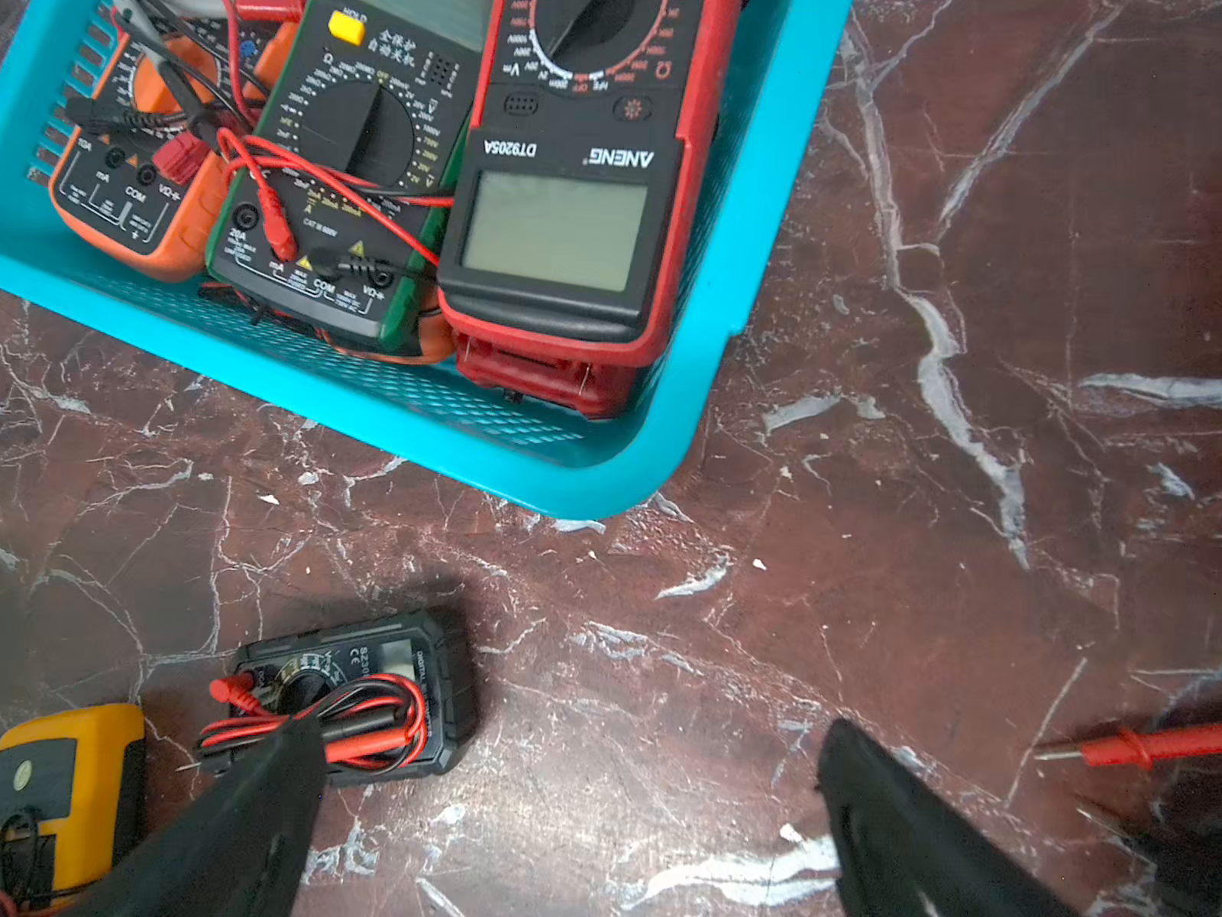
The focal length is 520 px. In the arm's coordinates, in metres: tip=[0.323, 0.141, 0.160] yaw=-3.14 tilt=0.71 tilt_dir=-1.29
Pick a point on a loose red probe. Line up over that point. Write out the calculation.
Loose red probe: pixel (1174, 743)
Going straight down, the gripper lands at: (639, 644)
Error right in the picture ≈ 0.185 m
Error up in the picture ≈ -0.022 m
Picture right, in the arm's axes = (cos(yaw), sin(yaw)) = (cos(-3.14), sin(-3.14)) = (-1.000, -0.002)
Picture up, in the arm's axes = (-sin(yaw), cos(yaw)) = (0.002, -1.000)
Move = error right · picture right + error up · picture up = 0.185 · (-1.000, -0.002) + (-0.022) · (0.002, -1.000) = (-0.185, 0.022) m
Goal = tip + move = (0.323, 0.141) + (-0.185, 0.022) = (0.138, 0.163) m
Length of the move = √((-0.185)² + 0.022²) = 0.186 m
Lined up already (within 0.02 m)? 0.186 ≥ 0.02, so no
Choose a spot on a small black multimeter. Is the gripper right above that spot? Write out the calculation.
Small black multimeter: pixel (350, 698)
Going straight down, the gripper lands at: (639, 644)
Error right in the picture ≈ -0.123 m
Error up in the picture ≈ -0.021 m
Picture right, in the arm's axes = (cos(yaw), sin(yaw)) = (cos(-3.14), sin(-3.14)) = (-1.000, -0.002)
Picture up, in the arm's axes = (-sin(yaw), cos(yaw)) = (0.002, -1.000)
Move = error right · picture right + error up · picture up = -0.123 · (-1.000, -0.002) + (-0.021) · (0.002, -1.000) = (0.123, 0.021) m
Goal = tip + move = (0.323, 0.141) + (0.123, 0.021) = (0.446, 0.162) m
Length of the move = √(0.123² + 0.021²) = 0.125 m
Lined up (within 0.02 m)? 0.125 ≥ 0.02, so no
